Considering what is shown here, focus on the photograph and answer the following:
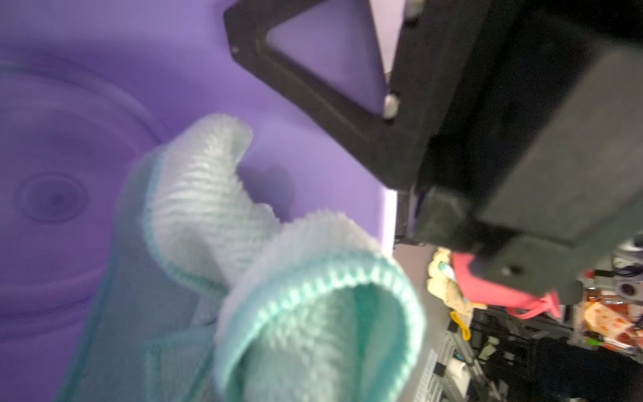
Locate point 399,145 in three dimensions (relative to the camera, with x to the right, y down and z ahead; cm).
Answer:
(2.7, -1.6, 7.5)

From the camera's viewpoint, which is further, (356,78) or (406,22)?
(356,78)

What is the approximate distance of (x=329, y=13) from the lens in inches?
3.01

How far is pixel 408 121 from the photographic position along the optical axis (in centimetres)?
7.0

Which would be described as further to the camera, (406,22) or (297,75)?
(297,75)

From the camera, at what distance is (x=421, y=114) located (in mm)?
66

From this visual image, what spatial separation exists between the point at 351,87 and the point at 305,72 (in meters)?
0.02

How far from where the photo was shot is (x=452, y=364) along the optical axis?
0.67 metres

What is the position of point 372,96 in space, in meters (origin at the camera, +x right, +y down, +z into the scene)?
(0.020, -0.034, 0.082)

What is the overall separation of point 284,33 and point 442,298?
0.74 metres

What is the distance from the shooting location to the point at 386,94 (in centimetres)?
7.6

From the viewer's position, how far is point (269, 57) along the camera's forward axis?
0.282ft

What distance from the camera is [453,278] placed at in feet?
2.12

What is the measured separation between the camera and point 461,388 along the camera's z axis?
0.70m

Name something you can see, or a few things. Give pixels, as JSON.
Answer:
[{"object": "cloth", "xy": [313, 313]}]

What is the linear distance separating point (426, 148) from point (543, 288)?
0.155 feet

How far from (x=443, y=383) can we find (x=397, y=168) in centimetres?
81.9
